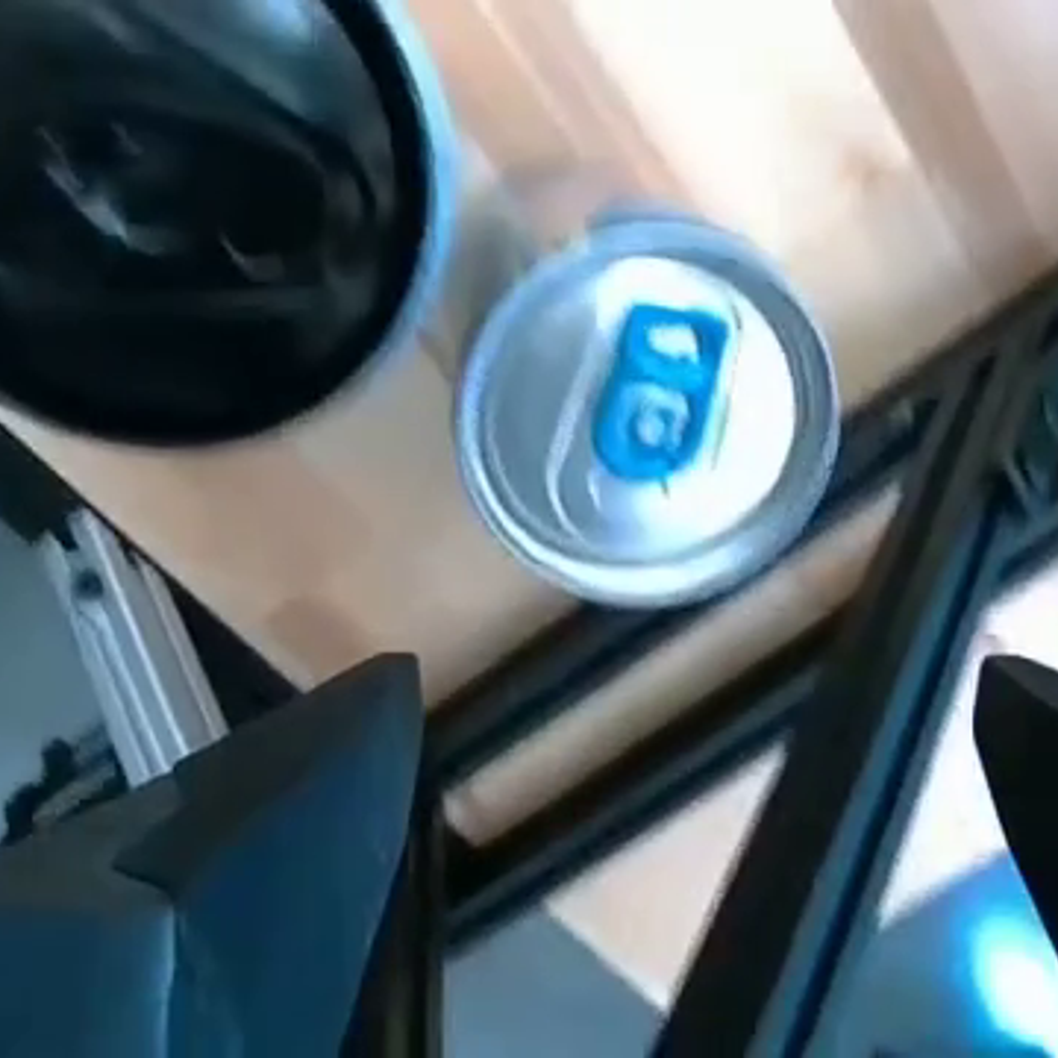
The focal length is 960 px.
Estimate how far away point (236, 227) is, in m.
0.228
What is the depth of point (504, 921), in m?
0.321
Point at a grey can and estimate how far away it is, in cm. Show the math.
Position in the image: (645, 424)
Edges: (512, 553), (782, 283)
Span in pixels = √((782 - 512)² + (553 - 283)²) = 382 px
True span ≈ 5.1 cm
Depth = focal length · true span / span in pixels = 960 · 5.1 / 382 = 12.8 cm
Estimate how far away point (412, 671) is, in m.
0.104
